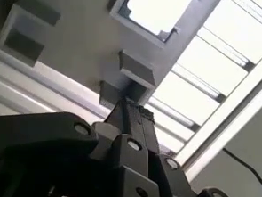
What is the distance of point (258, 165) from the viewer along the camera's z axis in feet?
4.637

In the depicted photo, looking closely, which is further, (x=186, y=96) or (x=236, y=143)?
(x=236, y=143)

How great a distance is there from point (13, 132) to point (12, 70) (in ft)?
0.834

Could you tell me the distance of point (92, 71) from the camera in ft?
1.070

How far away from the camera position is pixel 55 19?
0.935 ft

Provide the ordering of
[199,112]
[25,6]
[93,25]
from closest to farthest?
[25,6], [93,25], [199,112]

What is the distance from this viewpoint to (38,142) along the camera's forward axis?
91mm

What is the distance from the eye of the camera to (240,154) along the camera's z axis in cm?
138.5

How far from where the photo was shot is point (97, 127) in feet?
0.429

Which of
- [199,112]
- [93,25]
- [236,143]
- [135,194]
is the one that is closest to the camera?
[135,194]

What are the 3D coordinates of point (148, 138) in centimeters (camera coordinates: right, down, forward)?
(0.7, 1.6, 14.0)

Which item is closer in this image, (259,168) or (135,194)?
(135,194)

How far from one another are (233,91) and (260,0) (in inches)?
3.36

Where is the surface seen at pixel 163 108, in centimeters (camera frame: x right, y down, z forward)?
(3.2, 1.0, 35.2)

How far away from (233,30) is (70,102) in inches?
6.47

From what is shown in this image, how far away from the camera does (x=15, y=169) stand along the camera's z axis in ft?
0.295

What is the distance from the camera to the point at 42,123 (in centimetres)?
9.9

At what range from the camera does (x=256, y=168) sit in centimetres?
142.0

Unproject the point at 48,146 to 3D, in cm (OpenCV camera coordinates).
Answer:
(-2.2, 1.3, 9.3)

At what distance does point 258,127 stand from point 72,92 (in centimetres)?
113.3

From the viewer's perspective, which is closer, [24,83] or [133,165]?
[133,165]

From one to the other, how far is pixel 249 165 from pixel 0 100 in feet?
4.085

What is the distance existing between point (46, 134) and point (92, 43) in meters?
0.226
